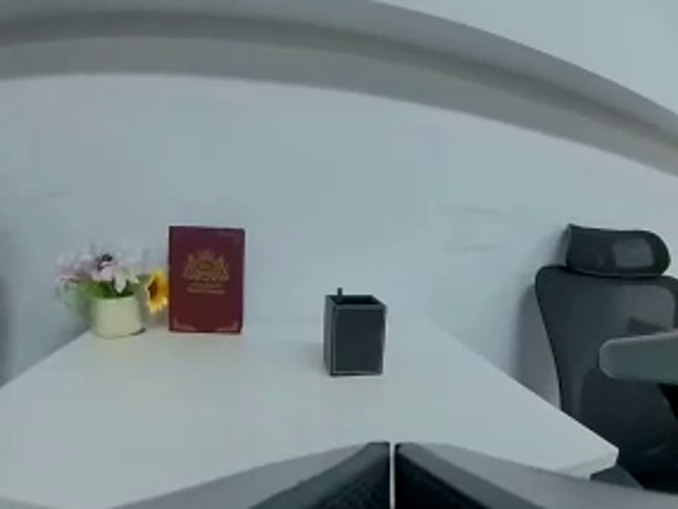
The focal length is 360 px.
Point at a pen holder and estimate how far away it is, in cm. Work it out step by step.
Position in the image: (358, 336)
Opposite edges: (324, 332), (384, 332)
Span in the image = 384 - 324 = 60 px
Physical span ≈ 9.3 cm
Distance from the camera = focal length · physical span / span in the image = 360 · 9.3 / 60 = 55.8 cm
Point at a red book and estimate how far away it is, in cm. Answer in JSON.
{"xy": [205, 281], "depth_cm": 68.8}
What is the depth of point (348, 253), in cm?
85.5
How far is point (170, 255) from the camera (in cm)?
66.5
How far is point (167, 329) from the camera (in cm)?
69.0
